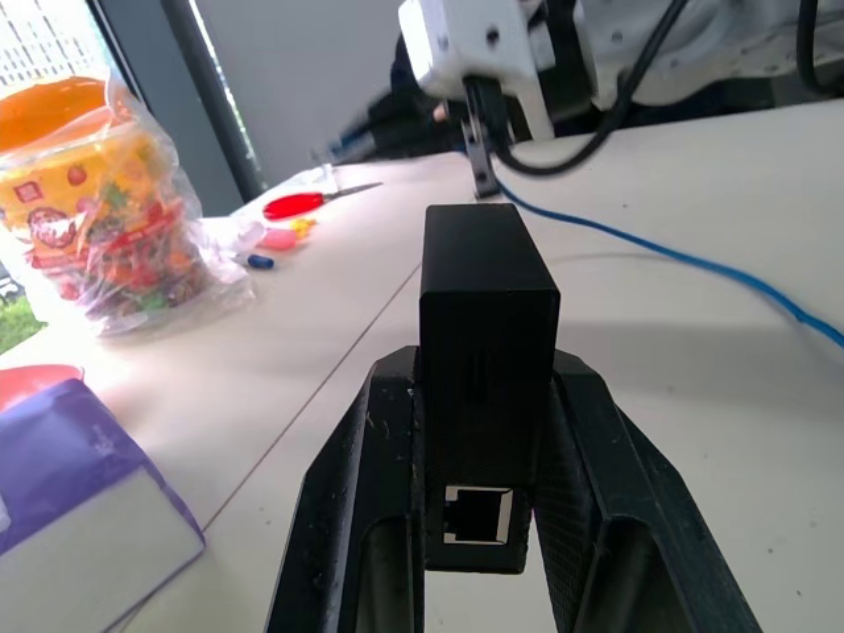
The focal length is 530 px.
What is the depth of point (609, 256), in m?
0.386
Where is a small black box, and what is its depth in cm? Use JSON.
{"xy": [491, 296], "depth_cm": 7.3}
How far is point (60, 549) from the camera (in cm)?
20.4
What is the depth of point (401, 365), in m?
0.085
